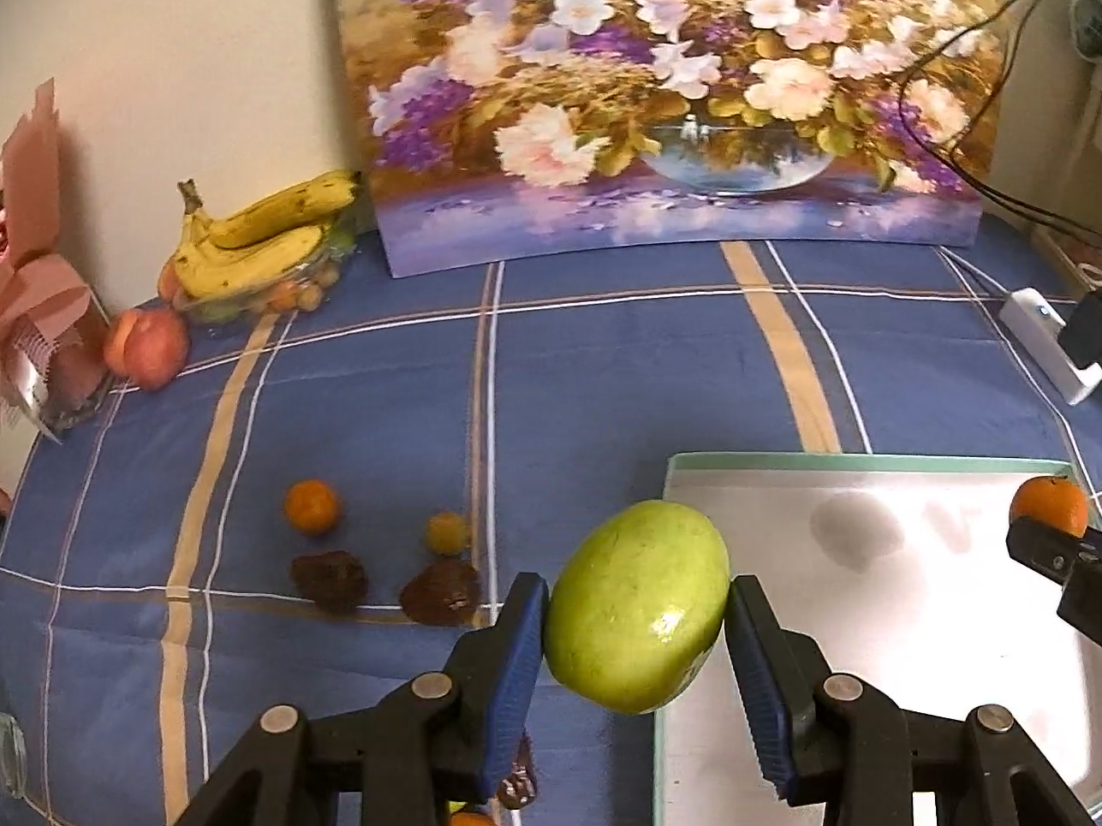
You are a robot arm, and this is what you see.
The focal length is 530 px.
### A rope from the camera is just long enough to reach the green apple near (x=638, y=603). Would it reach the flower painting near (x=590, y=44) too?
no

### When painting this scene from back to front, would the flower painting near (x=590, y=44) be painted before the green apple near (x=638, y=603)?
yes

